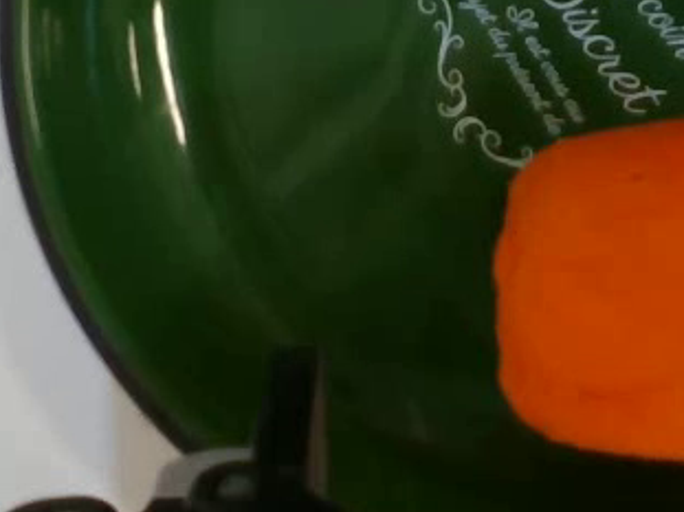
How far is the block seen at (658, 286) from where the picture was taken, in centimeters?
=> 20.9 cm
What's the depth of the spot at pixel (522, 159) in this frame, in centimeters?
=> 26.5 cm
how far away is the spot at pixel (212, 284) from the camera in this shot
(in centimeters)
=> 26.8 cm
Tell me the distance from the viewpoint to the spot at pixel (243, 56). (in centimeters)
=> 27.4 cm
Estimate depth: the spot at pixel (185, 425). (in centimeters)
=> 24.5 cm
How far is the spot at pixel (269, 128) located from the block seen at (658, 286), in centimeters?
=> 9.7 cm
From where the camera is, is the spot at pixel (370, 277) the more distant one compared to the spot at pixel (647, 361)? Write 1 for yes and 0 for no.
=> 1
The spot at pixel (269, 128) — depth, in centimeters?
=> 27.4 cm
